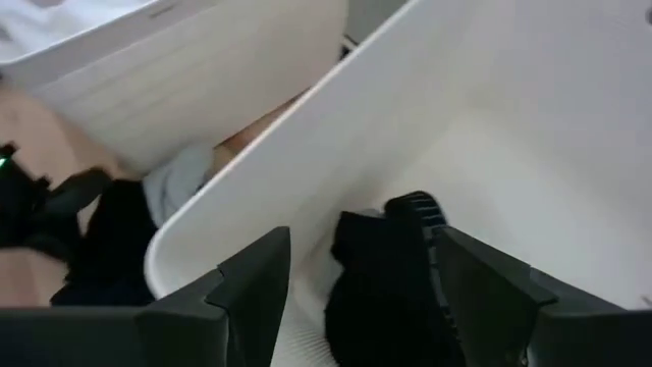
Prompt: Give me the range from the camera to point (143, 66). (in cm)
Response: ~30.1 centimeters.

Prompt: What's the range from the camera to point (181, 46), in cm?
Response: ~31.2 centimeters.

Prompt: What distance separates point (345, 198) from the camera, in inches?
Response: ~12.8 inches.

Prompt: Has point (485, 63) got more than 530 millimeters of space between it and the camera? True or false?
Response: False.

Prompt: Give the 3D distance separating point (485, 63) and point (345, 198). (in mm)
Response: ~216 millimeters.

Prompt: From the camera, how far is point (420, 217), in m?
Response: ~0.285 meters.

